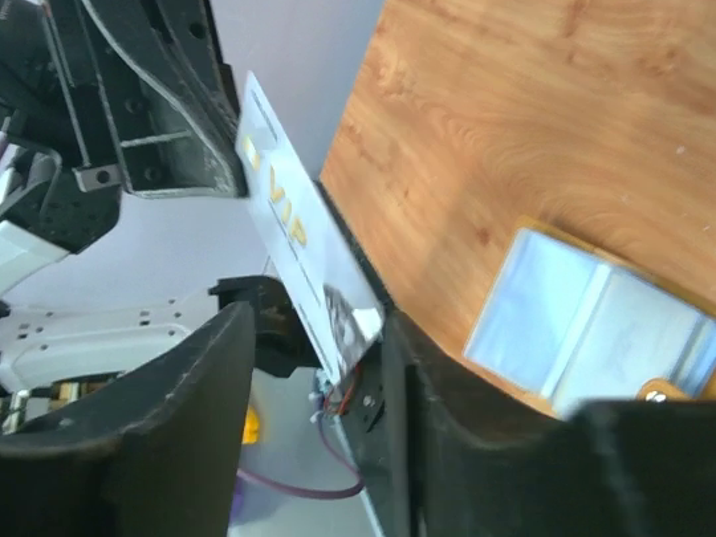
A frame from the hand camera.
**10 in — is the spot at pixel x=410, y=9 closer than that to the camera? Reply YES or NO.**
NO

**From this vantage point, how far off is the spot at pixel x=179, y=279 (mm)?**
around 869 mm

